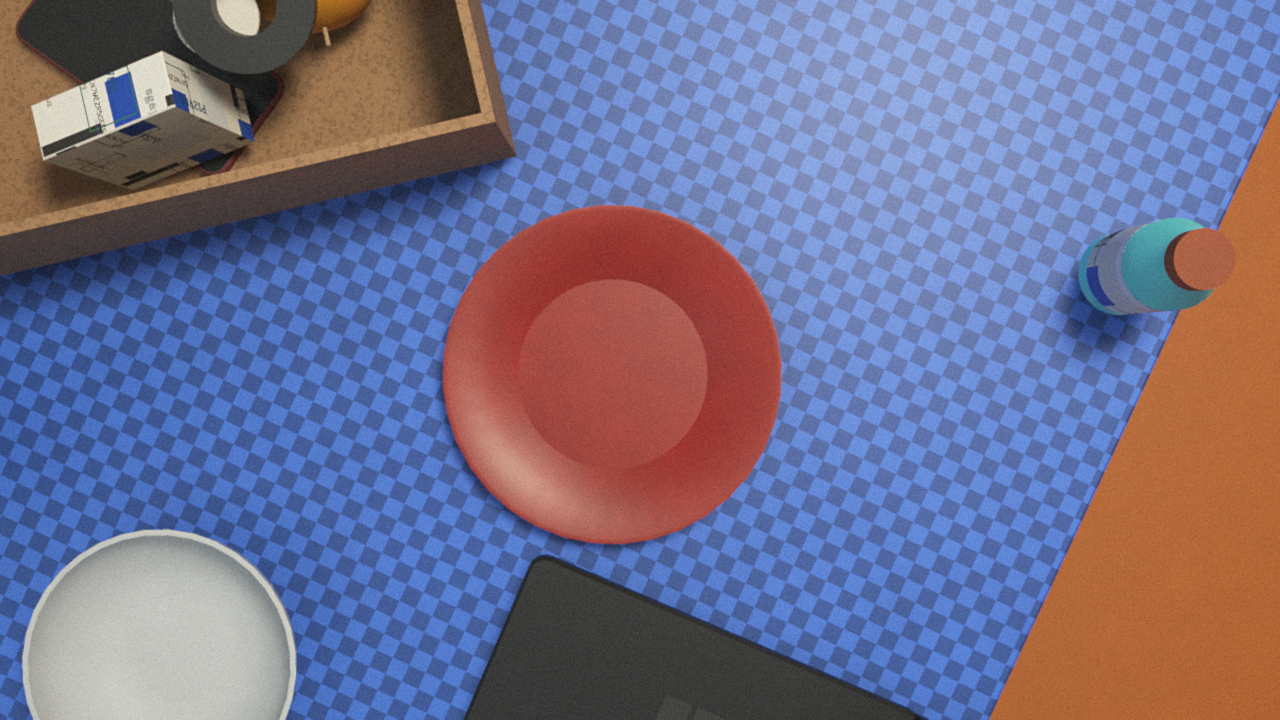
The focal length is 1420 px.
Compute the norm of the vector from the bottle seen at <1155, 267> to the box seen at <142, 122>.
0.514 meters

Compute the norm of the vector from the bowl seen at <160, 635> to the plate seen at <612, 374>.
0.296 meters

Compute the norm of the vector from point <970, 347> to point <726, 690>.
0.238 meters

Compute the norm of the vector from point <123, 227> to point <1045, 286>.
0.506 meters

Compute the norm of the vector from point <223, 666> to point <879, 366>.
0.410 meters

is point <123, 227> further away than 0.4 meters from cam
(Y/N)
Y

